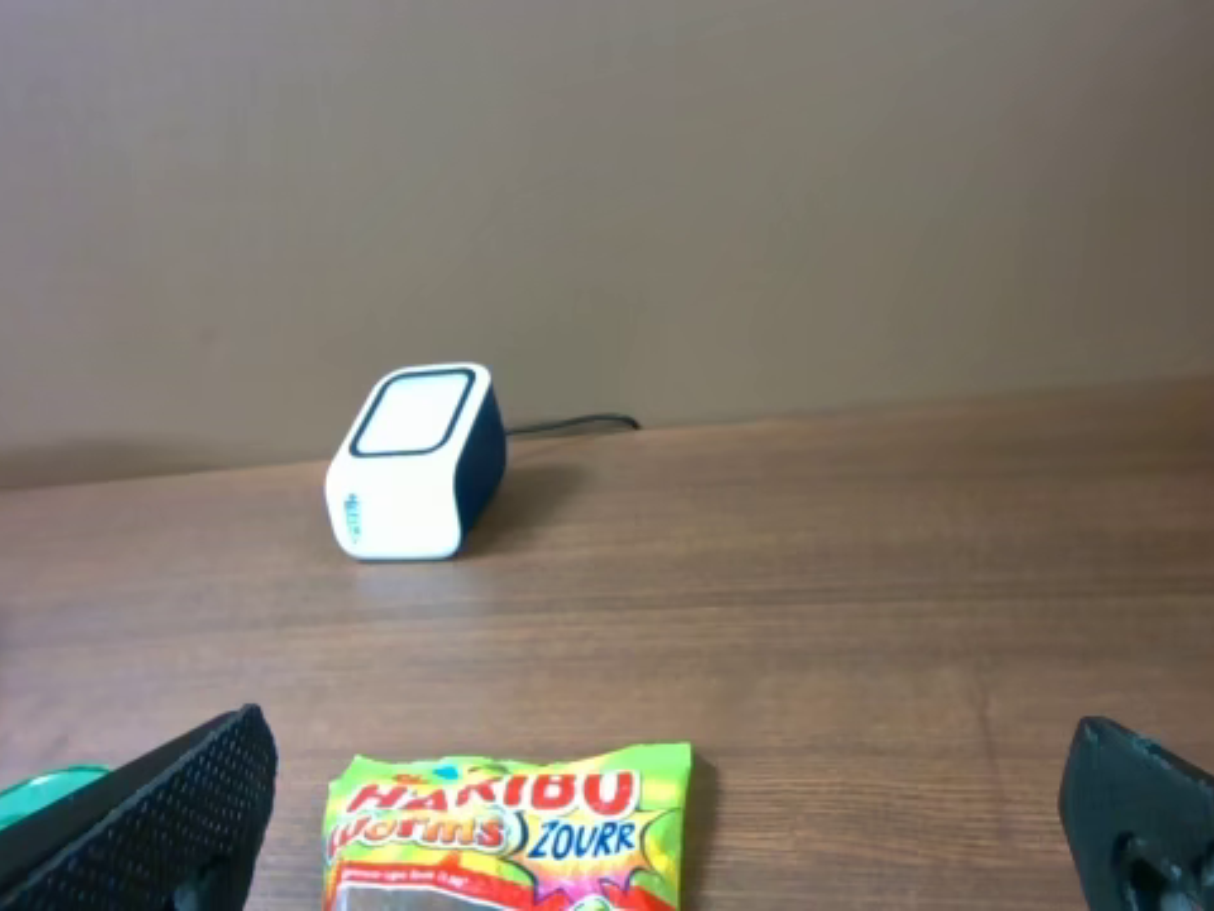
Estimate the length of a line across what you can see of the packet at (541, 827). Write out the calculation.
True size ≈ 12.6 cm
Endpoints: (324, 827), (681, 827)
Size in pixels = 681 − 324 = 357 px
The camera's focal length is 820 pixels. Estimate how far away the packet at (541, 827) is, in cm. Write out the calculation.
Distance = focal length × true size ÷ size in pixels = 820 × 12.6 ÷ 357 = 28.9 cm
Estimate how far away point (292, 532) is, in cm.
58.0
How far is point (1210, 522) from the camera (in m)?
0.43
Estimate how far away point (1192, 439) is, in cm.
50.7
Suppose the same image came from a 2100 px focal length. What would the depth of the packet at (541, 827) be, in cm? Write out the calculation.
Distance = focal length × true size ÷ size in pixels = 2100 × 12.6 ÷ 357 = 74.1 cm
